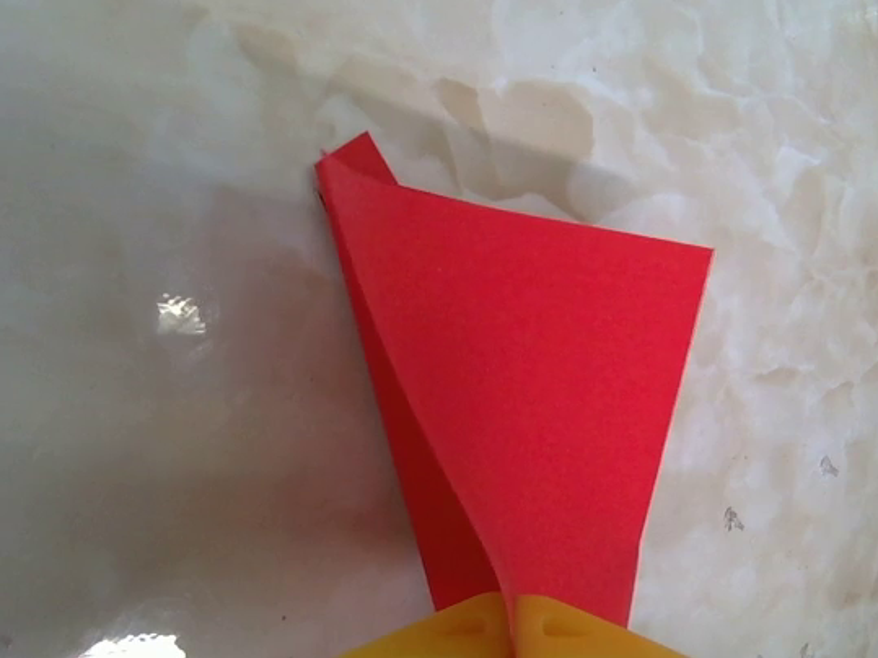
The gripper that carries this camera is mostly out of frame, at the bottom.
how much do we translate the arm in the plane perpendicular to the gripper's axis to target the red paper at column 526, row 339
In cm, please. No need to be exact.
right by 0, then up by 2

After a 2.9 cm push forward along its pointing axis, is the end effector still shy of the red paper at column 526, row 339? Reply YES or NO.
YES

